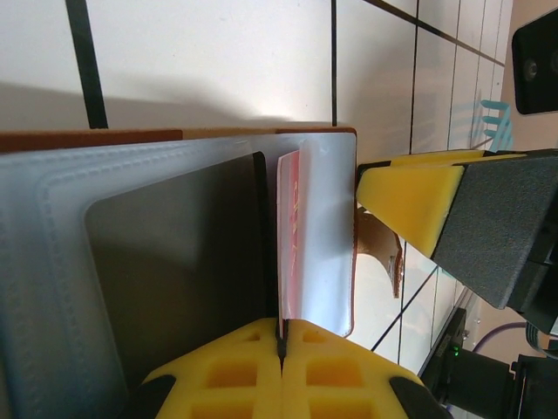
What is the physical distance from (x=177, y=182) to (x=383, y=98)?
142 mm

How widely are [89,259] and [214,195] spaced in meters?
0.035

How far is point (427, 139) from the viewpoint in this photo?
0.256 metres

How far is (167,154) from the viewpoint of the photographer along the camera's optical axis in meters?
0.078

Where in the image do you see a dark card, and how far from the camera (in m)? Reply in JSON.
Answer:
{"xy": [174, 262], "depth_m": 0.081}

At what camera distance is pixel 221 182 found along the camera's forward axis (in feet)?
0.303

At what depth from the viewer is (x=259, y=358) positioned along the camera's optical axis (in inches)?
2.74

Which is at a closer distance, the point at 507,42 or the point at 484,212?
the point at 484,212

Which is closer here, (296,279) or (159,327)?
(159,327)

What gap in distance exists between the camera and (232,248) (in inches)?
3.80

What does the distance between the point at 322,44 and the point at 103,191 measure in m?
0.105

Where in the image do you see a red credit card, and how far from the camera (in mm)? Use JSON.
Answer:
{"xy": [289, 236], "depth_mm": 109}

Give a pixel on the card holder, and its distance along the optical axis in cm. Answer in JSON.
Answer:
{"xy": [87, 138], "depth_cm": 6.7}

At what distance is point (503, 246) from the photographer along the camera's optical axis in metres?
0.122

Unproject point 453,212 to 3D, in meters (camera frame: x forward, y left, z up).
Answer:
(0.123, -0.063, 0.000)

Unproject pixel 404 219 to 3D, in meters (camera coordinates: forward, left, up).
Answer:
(0.133, -0.049, -0.003)

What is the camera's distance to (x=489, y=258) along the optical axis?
124mm

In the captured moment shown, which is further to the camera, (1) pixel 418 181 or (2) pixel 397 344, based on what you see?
(2) pixel 397 344

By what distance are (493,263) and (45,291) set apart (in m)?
0.134

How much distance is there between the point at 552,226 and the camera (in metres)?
0.122
